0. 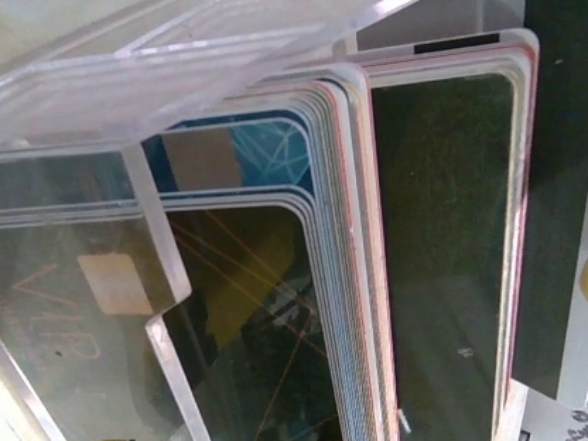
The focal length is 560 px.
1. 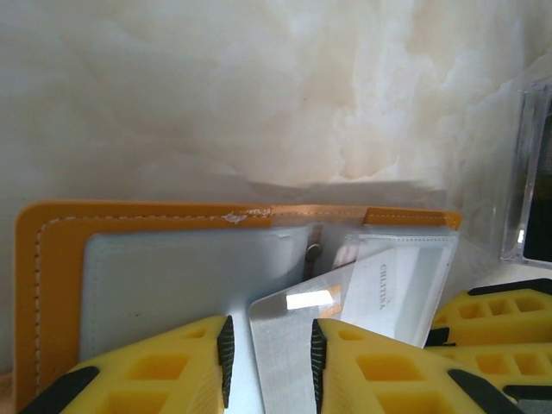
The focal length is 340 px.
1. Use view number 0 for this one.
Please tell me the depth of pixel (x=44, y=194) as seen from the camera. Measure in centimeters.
6.7 centimetres
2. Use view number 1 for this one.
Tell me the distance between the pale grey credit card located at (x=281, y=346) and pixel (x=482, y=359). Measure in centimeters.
9.0 centimetres
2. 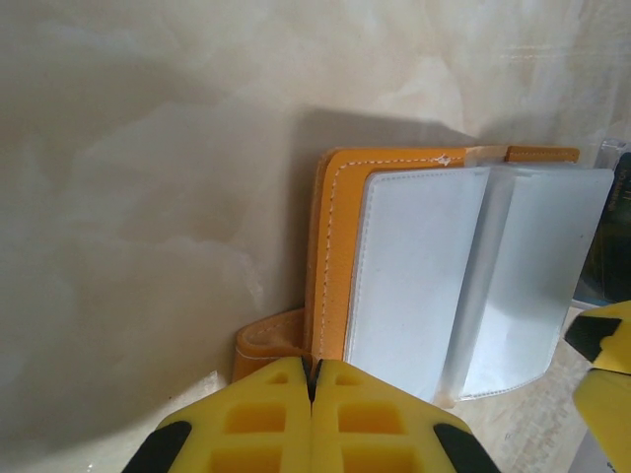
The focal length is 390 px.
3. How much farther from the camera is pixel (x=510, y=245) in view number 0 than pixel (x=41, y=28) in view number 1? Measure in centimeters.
3.2 centimetres
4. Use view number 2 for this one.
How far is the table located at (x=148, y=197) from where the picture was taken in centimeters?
7.1 centimetres
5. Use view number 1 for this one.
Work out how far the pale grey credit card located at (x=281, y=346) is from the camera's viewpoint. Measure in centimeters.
10.2 centimetres
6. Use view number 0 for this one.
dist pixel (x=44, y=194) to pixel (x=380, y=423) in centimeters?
7.0 centimetres
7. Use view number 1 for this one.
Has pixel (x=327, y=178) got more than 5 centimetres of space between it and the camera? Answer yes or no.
Yes
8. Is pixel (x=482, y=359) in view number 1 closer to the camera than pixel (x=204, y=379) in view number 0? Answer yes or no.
No
